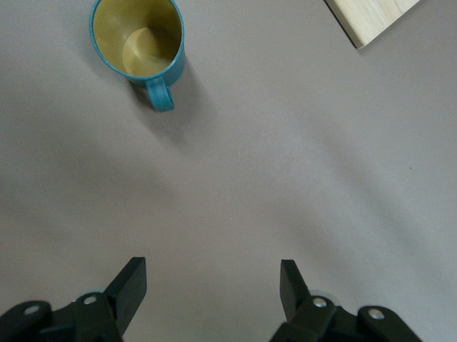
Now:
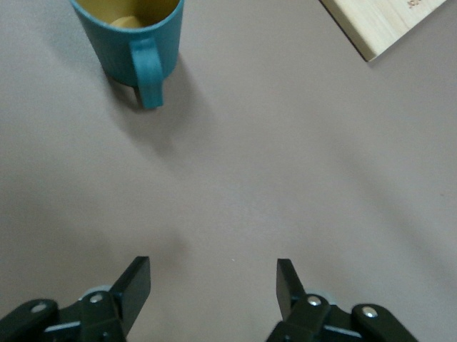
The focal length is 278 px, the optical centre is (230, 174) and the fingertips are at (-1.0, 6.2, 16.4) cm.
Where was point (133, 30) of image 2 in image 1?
[146, 77]
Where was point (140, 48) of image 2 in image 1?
[153, 86]
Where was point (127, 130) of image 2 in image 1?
[148, 125]
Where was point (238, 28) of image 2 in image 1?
[238, 26]
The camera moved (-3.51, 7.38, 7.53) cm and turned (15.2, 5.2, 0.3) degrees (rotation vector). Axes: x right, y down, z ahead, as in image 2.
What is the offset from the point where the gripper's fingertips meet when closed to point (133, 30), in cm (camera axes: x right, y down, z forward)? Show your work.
Match in image 1: (146, 77)
Lens distortion: small
Without the rotation = (146, 77) rotated by (-15.2, -5.2, -0.3) degrees = (123, 153)
Shift in y = 153 - 30 = 123 px
Pixels from centre = 153 - 174 = -21 px
Depth = (focal length * move down - pixels from centre * move ahead) / shift = (278 * 7.38 - (-21) * 7.53) / 123 = (2051.64 - (-158.13)) / 123 = 2209.77 / 123 = 18.0 cm
Right of the camera = (x - centre x) * depth / focal length = (133 - 230) * 18.0 / 278 = -6.3 cm
Down from the camera = (y - centre y) * depth / focal length = (30 - 174) * 18.0 / 278 = -9.3 cm
Offset = (right, down, depth) - fingertips = (-6.3, -9.3, 18.0) - (-1.0, 6.2, 16.4) = (-5.3, -15.5, 1.6) cm
Between the fingers? no
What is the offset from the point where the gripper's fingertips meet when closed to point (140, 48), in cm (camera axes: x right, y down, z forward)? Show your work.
Match in image 1: (153, 86)
Lens distortion: small
Without the rotation = (153, 86) rotated by (-15.2, -5.2, -0.3) degrees = (129, 162)
Shift in y = 162 - 48 = 114 px
Pixels from centre = 162 - 174 = -12 px
Depth = (focal length * move down - pixels from centre * move ahead) / shift = (278 * 7.38 - (-12) * 7.53) / 114 = (2051.64 - (-90.36)) / 114 = 2142 / 114 = 18.8 cm
Right of the camera = (x - centre x) * depth / focal length = (140 - 230) * 18.8 / 278 = -6.1 cm
Down from the camera = (y - centre y) * depth / focal length = (48 - 174) * 18.8 / 278 = -8.5 cm
Offset = (right, down, depth) - fingertips = (-6.1, -8.5, 18.8) - (-1.0, 6.2, 16.4) = (-5.1, -14.7, 2.4) cm
Between the fingers? no
